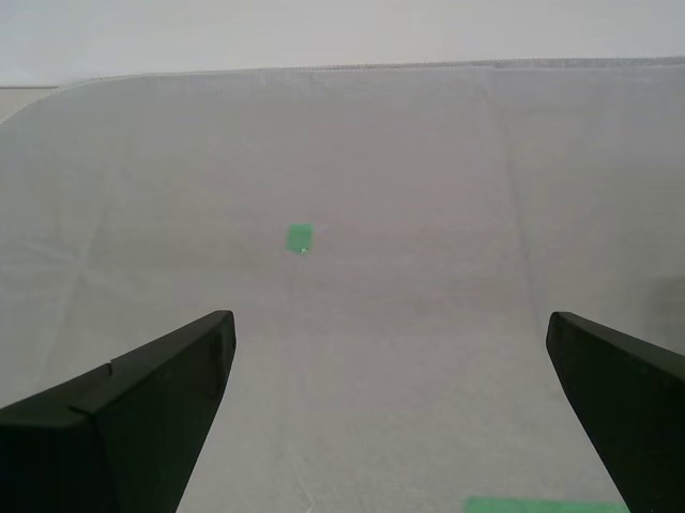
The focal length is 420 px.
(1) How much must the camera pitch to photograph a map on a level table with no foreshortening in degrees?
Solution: 29
